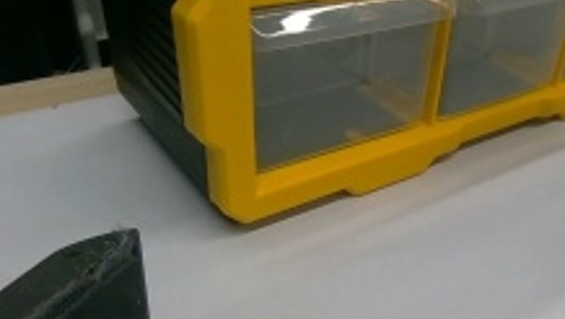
From the lens, the surface at (379, 35) is about 11 inches away.
distance from the surface at (392, 239) to the surface at (475, 76) is roughly 5 inches
distance from the surface at (208, 105) to the surface at (519, 162) is roughly 8 inches
In camera coordinates, the surface at (519, 247) has a depth of 11 inches.
The picture puts the surface at (392, 239) at a depth of 11 inches.
The actual distance between the surface at (415, 237) and the surface at (379, 35) is close to 4 inches.
